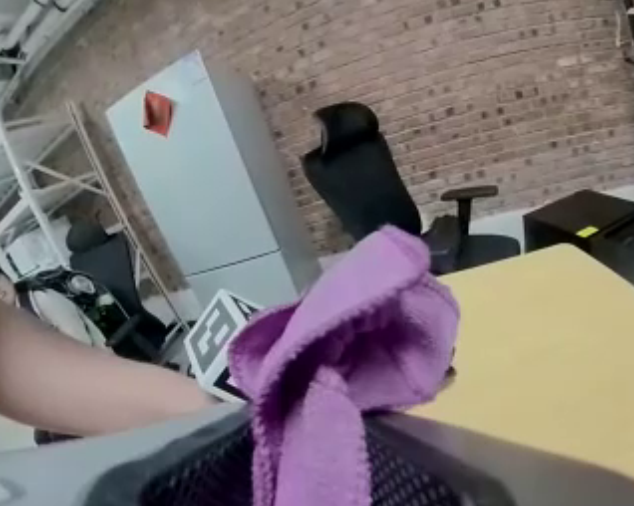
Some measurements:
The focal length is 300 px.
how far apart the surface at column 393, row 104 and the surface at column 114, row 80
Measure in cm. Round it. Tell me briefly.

roughly 169cm

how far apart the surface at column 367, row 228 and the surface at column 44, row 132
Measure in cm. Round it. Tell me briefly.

roughly 213cm

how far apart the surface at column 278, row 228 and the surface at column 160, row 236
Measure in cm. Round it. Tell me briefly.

roughly 117cm

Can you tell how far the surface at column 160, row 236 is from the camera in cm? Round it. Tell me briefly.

Maybe 196cm.

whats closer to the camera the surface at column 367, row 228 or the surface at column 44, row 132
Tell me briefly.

That would be the surface at column 367, row 228.

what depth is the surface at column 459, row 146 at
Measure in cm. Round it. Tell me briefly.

I'd say 141cm.

